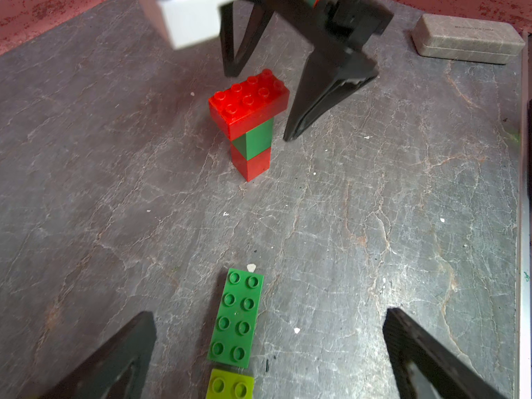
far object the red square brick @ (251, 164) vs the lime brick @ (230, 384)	red square brick
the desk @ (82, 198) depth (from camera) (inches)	9.7
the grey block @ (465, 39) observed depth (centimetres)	38.2
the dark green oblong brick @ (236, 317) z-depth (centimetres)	18.7
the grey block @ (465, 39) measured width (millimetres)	70
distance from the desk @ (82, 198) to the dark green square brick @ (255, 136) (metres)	0.194
